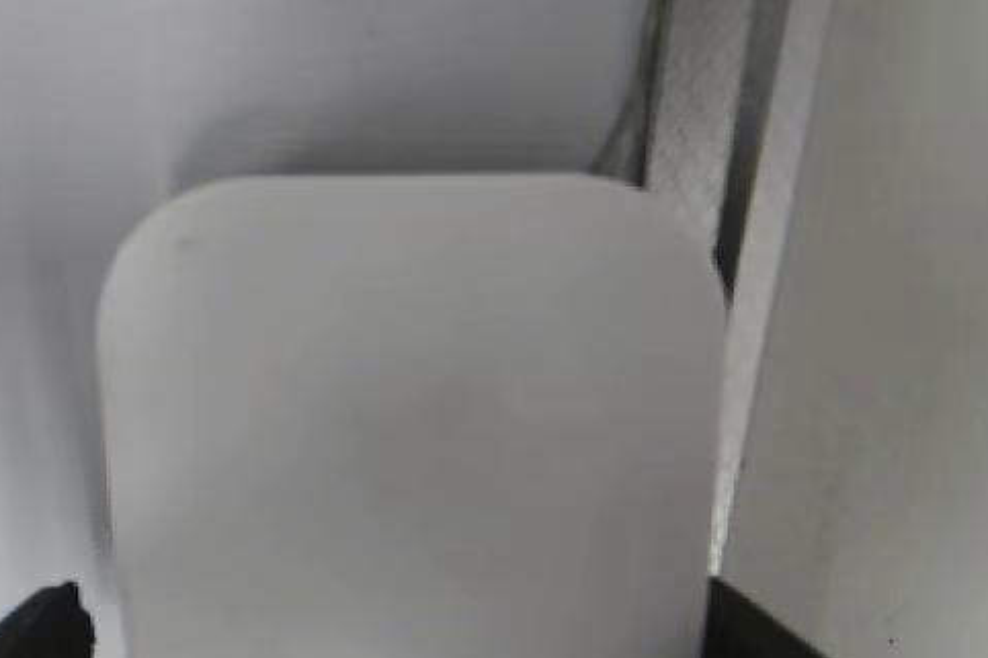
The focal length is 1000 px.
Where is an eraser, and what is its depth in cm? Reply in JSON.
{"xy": [400, 536], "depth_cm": 10.2}
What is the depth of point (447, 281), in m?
0.10
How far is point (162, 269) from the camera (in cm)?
9.7
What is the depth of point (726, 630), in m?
0.10
